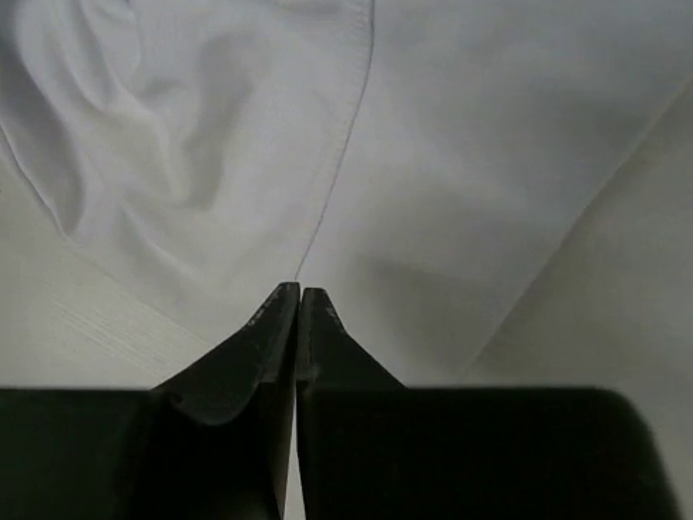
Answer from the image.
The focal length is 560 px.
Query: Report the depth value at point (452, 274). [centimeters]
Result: 18.7cm
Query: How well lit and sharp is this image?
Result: The image is rather dim and a little blurry.
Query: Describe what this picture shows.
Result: A dark two-fingered gripper points at a piece of white fabric with a seam or hem, lying on a pale surface.
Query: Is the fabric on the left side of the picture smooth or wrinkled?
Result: The fabric on the left is wrinkled, with soft folds in it.
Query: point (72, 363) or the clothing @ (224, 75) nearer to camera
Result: the clothing @ (224, 75)
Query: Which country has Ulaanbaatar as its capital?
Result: Mongolia
